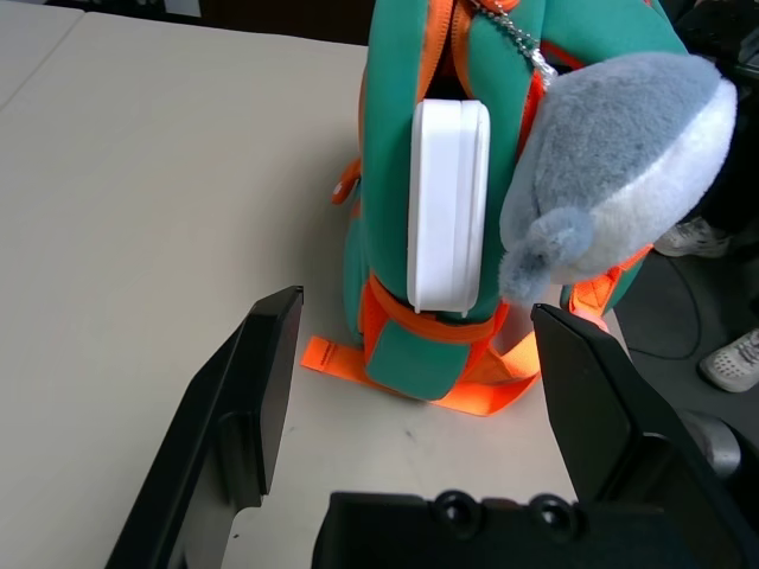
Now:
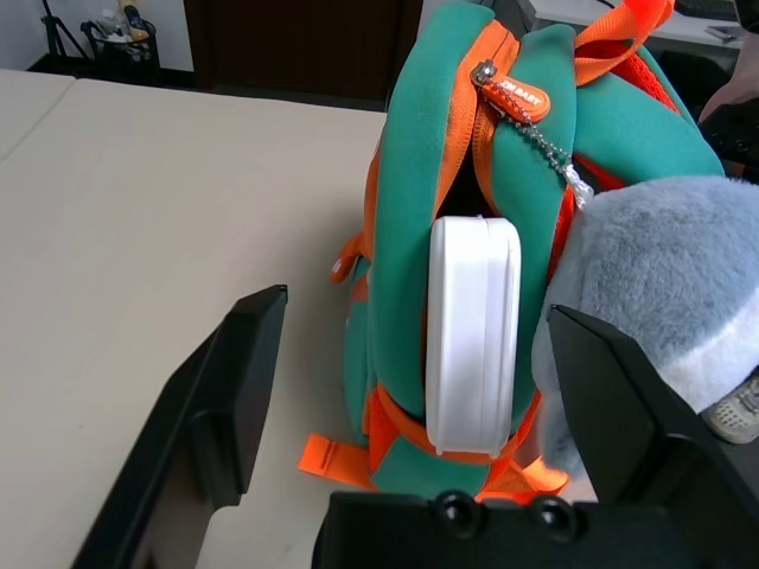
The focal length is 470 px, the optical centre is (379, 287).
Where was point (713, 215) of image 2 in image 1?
[652, 77]
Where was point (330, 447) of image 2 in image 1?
[329, 347]
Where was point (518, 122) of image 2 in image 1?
[491, 12]
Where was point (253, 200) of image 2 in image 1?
[259, 130]
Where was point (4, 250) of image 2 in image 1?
[25, 172]
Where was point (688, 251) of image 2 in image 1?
[626, 107]
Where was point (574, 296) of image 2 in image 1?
[534, 159]
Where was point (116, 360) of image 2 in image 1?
[134, 270]
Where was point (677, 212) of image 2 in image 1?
[622, 78]
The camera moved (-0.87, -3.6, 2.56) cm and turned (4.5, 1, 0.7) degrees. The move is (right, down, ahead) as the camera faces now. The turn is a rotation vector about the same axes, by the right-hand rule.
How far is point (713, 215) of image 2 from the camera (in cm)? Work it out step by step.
Match in image 1: (652, 77)
Lens distortion: small
With the camera's turn undone = (652, 77) rotated by (-4.5, -1, -0.7) degrees = (631, 119)
Disparity in y = 119 - 215 = -96 px
Pixels from centre = 119 - 287 = -168 px
Depth = (focal length · move down - pixels from centre · move ahead) / disparity = (470 · (-3.6) - (-168) · 2.56) / (-96) = (-1692 - (-430.08)) / (-96) = -1261.92 / (-96) = 13.1 cm
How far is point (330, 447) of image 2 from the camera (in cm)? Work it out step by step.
Match in image 1: (329, 347)
Lens distortion: small
With the camera's turn undone = (329, 347) rotated by (-4.5, -1, -0.7) degrees = (321, 386)
Disparity in y = 386 - 447 = -61 px
Pixels from centre = 386 - 287 = 99 px
Depth = (focal length · move down - pixels from centre · move ahead) / disparity = (470 · (-3.6) - 99 · 2.56) / (-61) = (-1692 - 253.44) / (-61) = -1945.44 / (-61) = 31.9 cm
